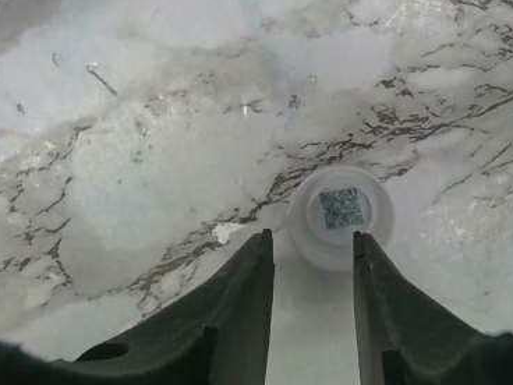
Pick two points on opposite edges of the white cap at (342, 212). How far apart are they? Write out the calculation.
Actual span ≈ 3.2 cm
Edge pixels: (296, 245), (382, 185)
Span in the image = √((382 - 296)² + (245 - 185)²) = 105 px
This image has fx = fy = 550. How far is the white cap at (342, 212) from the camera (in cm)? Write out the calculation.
Depth = focal length × actual span / span in the image = 550 × 3.2 / 105 = 16.8 cm
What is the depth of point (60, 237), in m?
0.168
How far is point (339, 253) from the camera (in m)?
0.169
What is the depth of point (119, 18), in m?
0.155
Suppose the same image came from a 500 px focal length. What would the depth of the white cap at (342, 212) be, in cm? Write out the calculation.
Depth = focal length × actual span / span in the image = 500 × 3.2 / 105 = 15.2 cm
